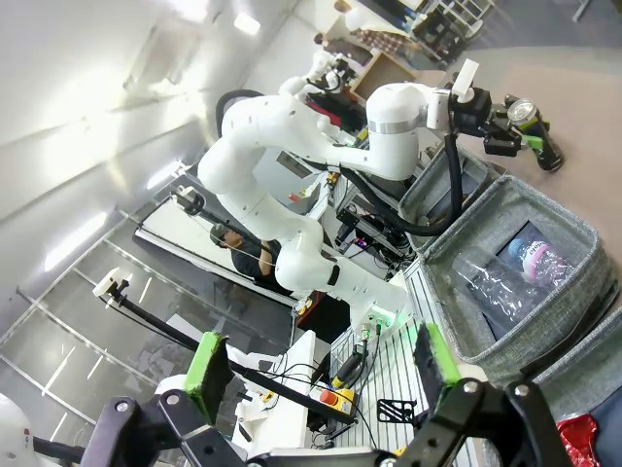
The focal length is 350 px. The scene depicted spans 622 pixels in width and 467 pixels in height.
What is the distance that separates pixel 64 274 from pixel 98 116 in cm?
156.9

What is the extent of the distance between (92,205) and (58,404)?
1.98 metres

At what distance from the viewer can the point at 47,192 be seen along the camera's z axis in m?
2.38

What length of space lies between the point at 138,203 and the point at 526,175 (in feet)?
13.89

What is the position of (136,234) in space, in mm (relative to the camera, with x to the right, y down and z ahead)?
(-2008, -76, 3729)

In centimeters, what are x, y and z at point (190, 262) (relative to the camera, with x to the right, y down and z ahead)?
(-142.4, 24.2, 398.4)

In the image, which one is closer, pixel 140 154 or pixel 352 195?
pixel 352 195

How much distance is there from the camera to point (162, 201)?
4211mm

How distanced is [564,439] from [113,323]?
11.386ft

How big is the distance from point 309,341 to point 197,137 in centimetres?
401.5

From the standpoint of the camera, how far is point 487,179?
604 mm

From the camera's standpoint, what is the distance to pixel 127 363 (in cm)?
277.6

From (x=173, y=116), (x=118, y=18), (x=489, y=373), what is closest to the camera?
(x=489, y=373)

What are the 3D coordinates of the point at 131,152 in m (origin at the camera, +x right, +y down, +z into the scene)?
(-1.883, -0.935, 3.302)

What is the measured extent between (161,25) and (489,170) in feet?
9.96

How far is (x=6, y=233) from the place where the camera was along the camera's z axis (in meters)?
2.08

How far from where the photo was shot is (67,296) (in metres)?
2.79

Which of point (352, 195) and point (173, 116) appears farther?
point (173, 116)

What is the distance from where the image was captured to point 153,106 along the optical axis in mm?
3180

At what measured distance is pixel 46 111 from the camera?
6.275 ft

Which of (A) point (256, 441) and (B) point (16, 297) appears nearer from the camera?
(A) point (256, 441)

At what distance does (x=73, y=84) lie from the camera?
2018 millimetres

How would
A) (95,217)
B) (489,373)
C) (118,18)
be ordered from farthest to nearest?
(95,217), (118,18), (489,373)
